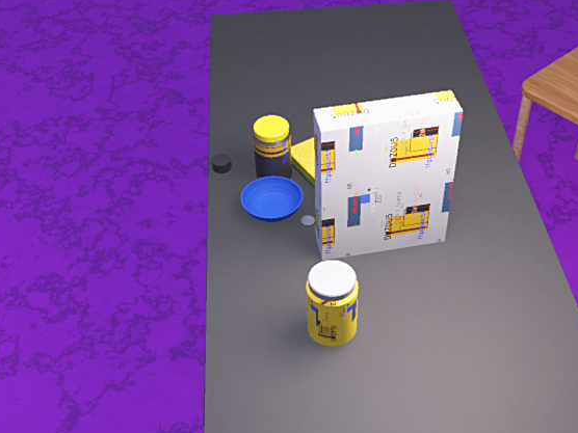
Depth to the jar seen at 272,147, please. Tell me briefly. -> Close to 1.40 m.
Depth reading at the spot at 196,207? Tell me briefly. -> 2.49 m, roughly.
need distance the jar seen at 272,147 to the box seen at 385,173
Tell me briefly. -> Straight line: 0.26 m.
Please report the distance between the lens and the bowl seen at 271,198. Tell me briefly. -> Roughly 1.44 m.
